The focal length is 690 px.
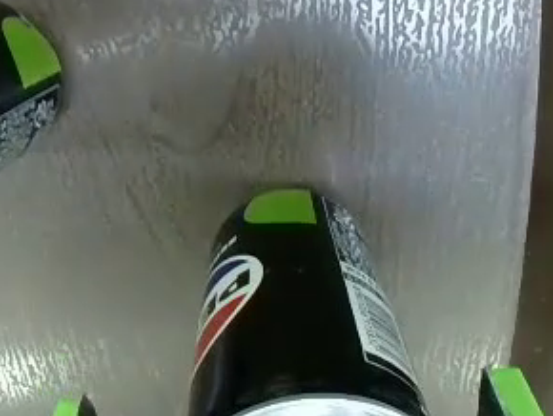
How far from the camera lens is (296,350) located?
0.13 meters

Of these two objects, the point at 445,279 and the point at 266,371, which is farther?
the point at 445,279

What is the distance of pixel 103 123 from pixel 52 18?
1.49 inches

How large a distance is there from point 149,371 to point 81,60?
0.12 meters

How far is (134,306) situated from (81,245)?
29 millimetres

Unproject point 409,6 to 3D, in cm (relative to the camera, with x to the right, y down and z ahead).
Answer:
(4.1, -6.2, 20.3)

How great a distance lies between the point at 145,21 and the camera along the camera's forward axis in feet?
0.67

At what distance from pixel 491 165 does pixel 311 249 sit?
81 mm

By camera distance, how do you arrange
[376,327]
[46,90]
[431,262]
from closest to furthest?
[376,327], [46,90], [431,262]

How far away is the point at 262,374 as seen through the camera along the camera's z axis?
0.399ft

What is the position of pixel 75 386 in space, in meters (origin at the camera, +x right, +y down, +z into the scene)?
(-0.078, 0.069, 0.252)

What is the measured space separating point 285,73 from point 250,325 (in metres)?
0.10

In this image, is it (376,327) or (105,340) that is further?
(105,340)

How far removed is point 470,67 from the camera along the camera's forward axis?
20.9 cm

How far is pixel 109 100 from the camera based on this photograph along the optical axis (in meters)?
0.21

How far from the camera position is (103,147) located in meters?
0.22

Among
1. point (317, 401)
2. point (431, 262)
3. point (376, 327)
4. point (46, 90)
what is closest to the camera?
point (317, 401)

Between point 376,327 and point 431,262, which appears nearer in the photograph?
point 376,327

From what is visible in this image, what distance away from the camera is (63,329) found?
0.24 m

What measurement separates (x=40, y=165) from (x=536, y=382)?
7.68 inches

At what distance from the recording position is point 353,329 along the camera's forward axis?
0.14 m

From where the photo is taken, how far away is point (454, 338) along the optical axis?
244 millimetres

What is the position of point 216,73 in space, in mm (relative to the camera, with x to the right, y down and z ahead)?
(-19, -42, 210)
